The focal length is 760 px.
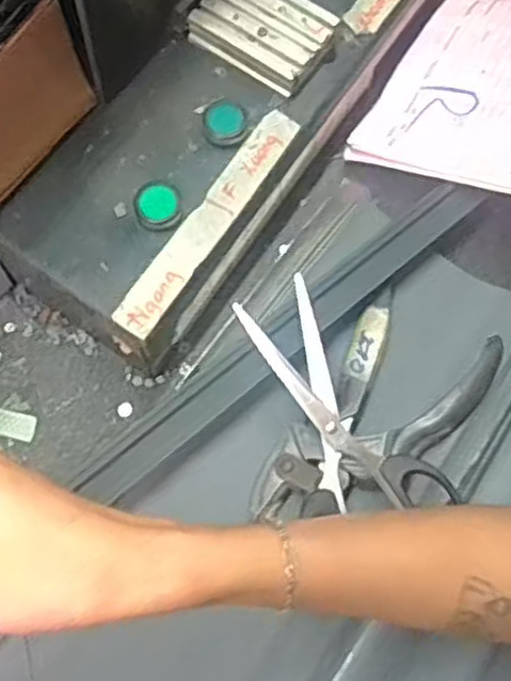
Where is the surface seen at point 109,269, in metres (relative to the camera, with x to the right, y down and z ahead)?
(-0.085, -0.044, 0.437)

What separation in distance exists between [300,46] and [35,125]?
0.168m

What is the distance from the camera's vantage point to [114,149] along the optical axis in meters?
0.455

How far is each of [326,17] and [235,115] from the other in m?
0.088

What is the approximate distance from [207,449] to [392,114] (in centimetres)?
27.3

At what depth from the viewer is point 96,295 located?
1.418 feet

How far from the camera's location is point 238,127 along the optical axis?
1.486 feet

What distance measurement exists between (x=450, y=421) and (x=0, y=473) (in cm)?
27.1

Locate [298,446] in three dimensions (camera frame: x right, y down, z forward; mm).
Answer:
(25, 58, 454)

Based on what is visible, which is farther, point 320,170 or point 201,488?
point 320,170

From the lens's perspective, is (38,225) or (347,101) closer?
(38,225)

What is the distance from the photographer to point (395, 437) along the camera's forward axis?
45.3 centimetres

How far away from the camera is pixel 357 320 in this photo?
0.482 metres

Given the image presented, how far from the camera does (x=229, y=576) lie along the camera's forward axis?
0.297m

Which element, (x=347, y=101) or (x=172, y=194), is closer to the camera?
(x=172, y=194)

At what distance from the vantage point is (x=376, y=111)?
1.778ft

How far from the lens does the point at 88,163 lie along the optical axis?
1.480 feet

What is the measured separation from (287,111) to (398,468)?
22.5cm

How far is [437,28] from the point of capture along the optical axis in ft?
1.851

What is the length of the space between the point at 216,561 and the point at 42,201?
0.247 metres

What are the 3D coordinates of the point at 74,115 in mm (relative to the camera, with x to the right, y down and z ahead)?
(-111, -138, 446)
